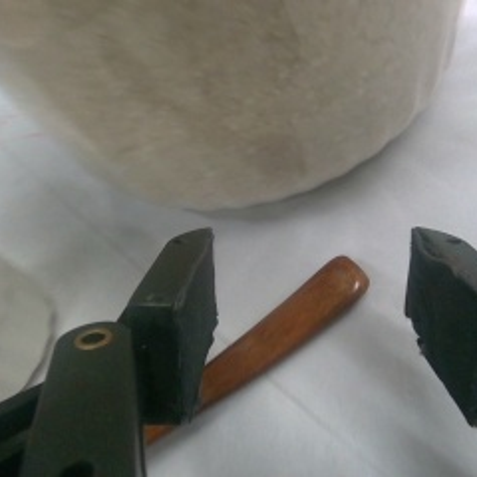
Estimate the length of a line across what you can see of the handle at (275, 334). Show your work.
Real size ≈ 1.3 cm
Edge pixels: (264, 321), (291, 353)
Size in pixels = √((291 - 264)² + (353 - 321)²) = 42 px
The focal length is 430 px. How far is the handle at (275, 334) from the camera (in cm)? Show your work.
Distance = focal length · real size / size in pixels = 430 · 1.3 / 42 = 13.3 cm
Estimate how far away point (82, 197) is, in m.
0.202
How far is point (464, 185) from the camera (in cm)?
15.2
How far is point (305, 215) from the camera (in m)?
0.163
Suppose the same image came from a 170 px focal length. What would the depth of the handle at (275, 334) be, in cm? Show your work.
Distance = focal length · real size / size in pixels = 170 · 1.3 / 42 = 5.3 cm
